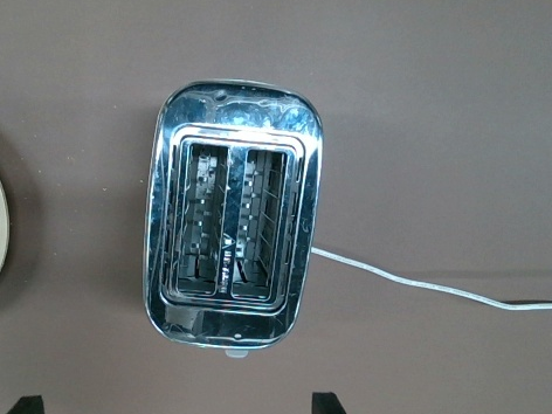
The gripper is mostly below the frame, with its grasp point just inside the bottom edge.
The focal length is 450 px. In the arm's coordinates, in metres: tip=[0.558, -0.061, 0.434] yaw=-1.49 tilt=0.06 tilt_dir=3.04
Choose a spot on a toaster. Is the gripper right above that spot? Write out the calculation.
Toaster: at (232, 229)
Spot straight below the gripper: (199, 234)
Gap right in the image ≈ 0.032 m
Gap up in the image ≈ 0.021 m
Image right, in the arm's axes = (cos(yaw), sin(yaw)) = (cos(-1.49), sin(-1.49)) = (0.081, -0.997)
Image up, in the arm's axes = (-sin(yaw), cos(yaw)) = (0.997, 0.081)
Move = gap right × image right + gap up × image up = 0.032 × (0.081, -0.997) + 0.021 × (0.997, 0.081) = (0.024, -0.030) m
New position = tip + move = (0.558, -0.061) + (0.024, -0.030) = (0.582, -0.091) m
Distance to move = √(0.024² + (-0.030)²) = 0.038 m
Lined up (within 0.02 m)? 0.038 ≥ 0.02, so no
